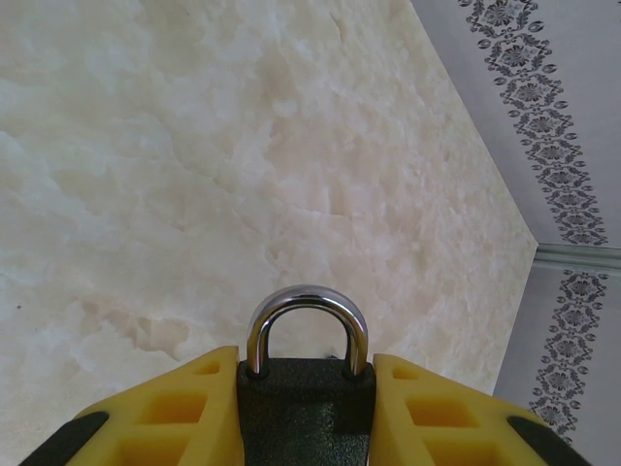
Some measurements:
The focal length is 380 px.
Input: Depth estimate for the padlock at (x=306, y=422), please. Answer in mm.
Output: About 86 millimeters.
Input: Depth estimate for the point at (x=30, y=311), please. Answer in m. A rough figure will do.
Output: About 0.22 meters.
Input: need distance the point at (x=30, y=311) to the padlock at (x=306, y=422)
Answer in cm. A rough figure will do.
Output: About 20 centimeters.
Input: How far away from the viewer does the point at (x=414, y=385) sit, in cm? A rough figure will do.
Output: About 7 centimeters.
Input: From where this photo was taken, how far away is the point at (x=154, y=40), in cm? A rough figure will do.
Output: About 25 centimeters.
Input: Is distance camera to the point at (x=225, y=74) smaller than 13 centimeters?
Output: Nope.
